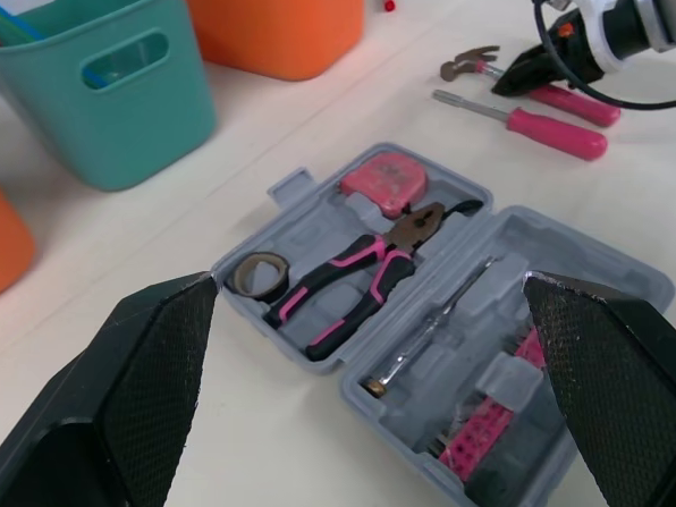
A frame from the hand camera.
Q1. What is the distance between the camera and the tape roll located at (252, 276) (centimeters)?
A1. 32.7

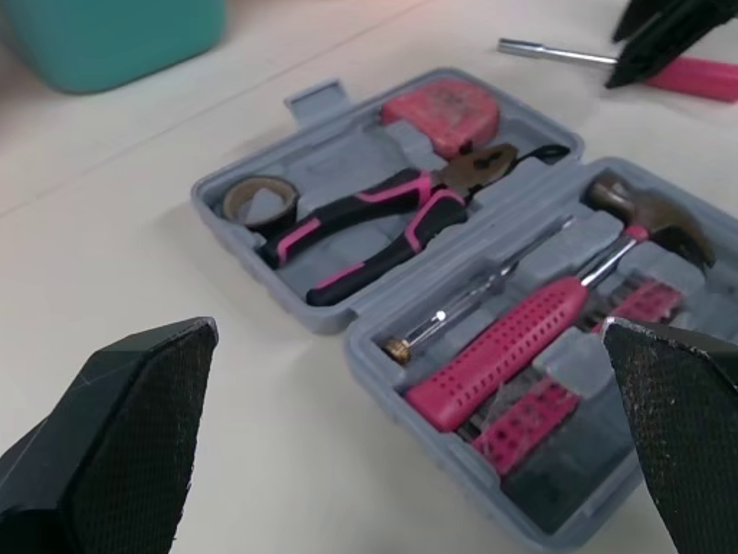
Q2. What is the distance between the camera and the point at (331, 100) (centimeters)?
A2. 34.4

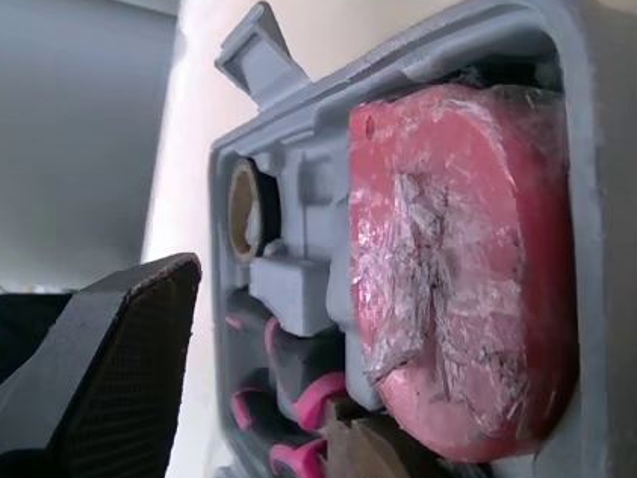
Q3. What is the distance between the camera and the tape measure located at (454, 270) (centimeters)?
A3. 7.8

